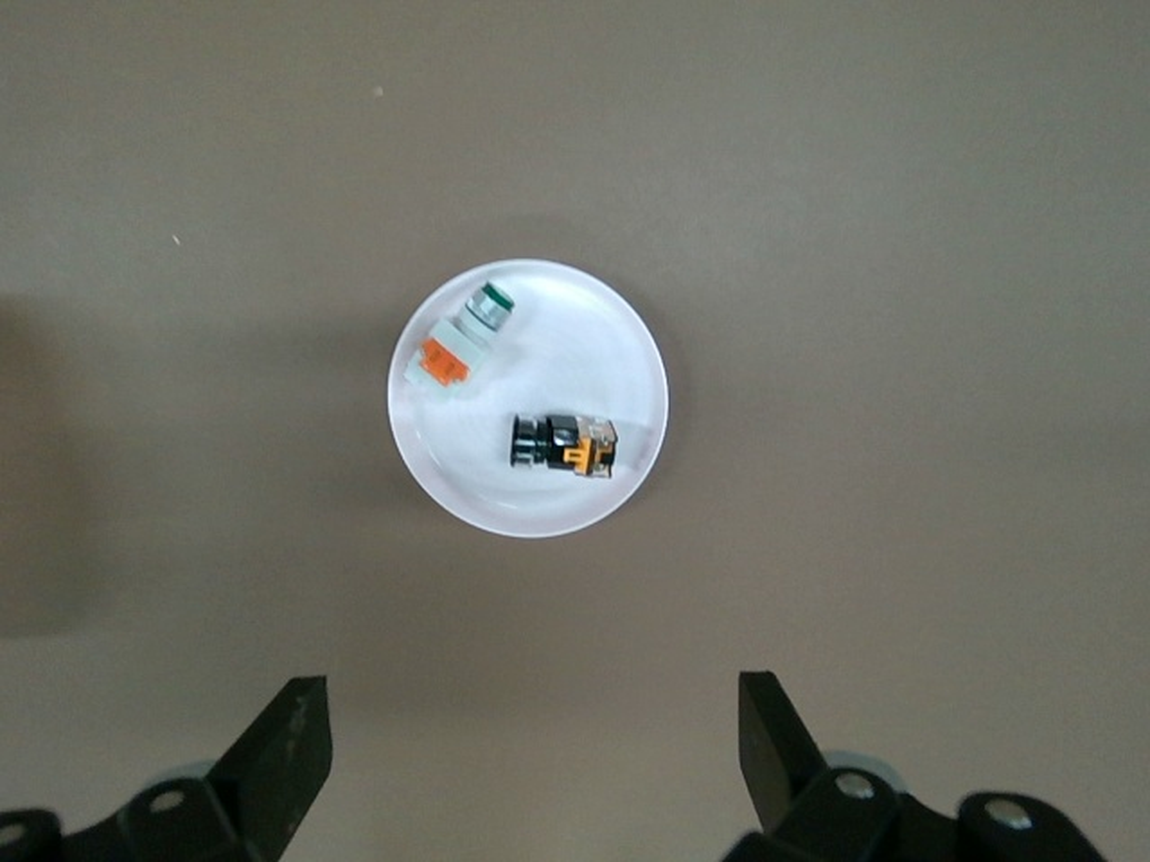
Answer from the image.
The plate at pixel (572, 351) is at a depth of 46.2cm.
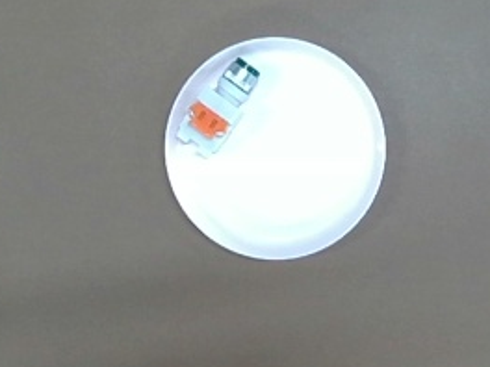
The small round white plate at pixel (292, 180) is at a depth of 61.8cm.
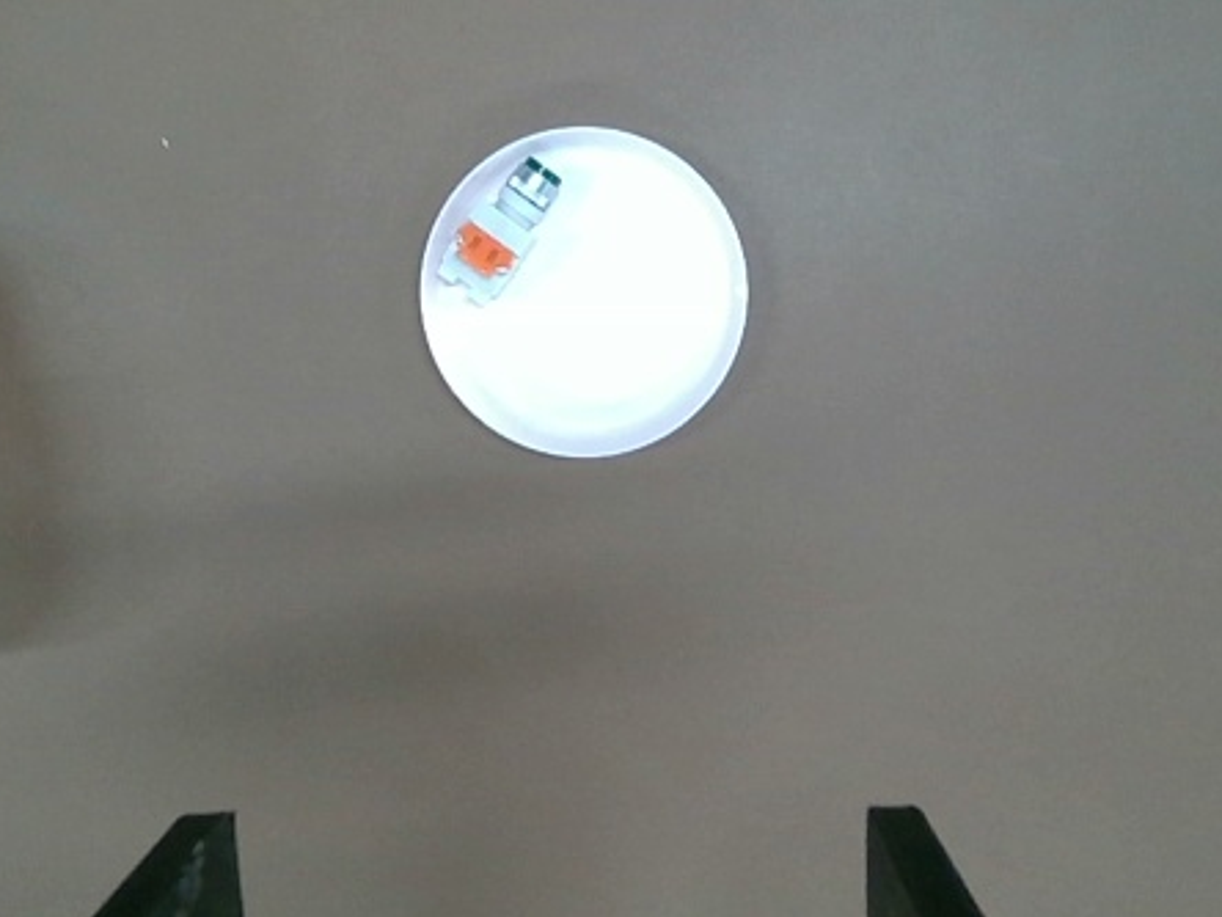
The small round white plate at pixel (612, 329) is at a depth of 61.7cm.
